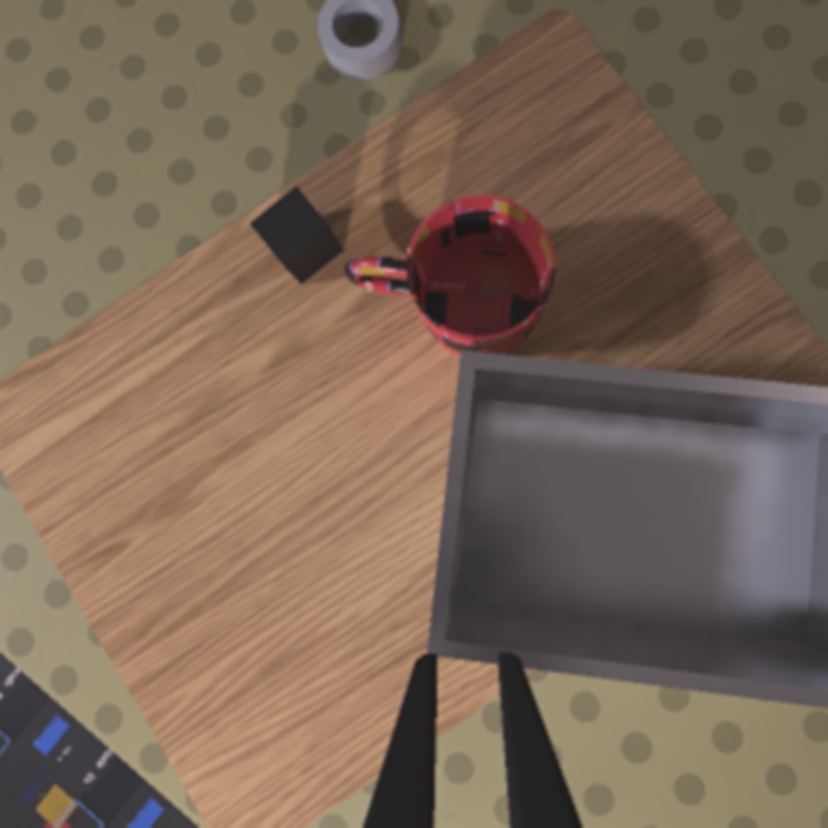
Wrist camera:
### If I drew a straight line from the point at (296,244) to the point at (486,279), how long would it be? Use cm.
11

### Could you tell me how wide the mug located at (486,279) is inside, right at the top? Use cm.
7

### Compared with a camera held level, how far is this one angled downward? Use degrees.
82

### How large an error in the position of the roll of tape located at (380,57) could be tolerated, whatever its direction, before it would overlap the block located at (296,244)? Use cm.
9

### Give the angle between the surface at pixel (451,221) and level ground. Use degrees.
89

